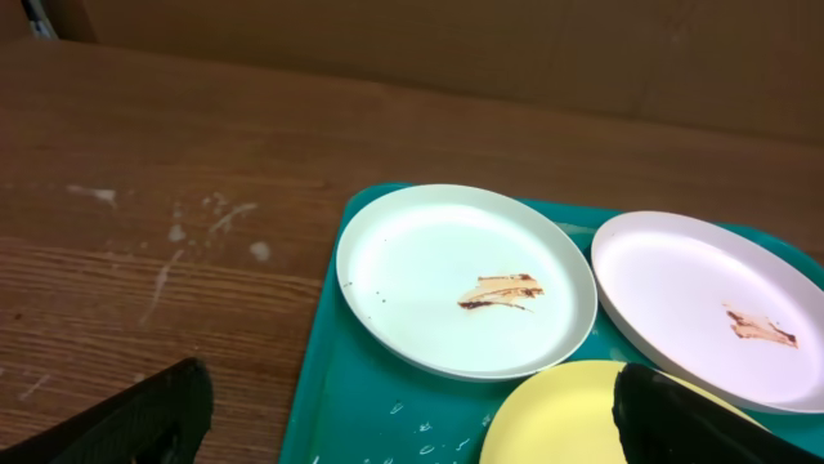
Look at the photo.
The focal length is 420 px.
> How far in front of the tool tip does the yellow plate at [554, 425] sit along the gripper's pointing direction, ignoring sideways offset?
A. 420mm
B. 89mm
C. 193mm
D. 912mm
B
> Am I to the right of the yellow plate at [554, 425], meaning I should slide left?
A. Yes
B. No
B
